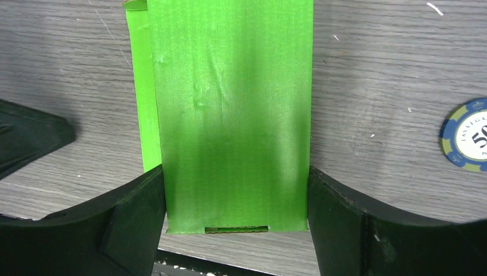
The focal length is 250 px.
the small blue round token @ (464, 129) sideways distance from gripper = 12.2 centimetres to the right.
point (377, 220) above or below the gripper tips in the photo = Below.
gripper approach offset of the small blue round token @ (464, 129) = 0.7 centimetres.
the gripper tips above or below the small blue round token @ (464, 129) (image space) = Below.
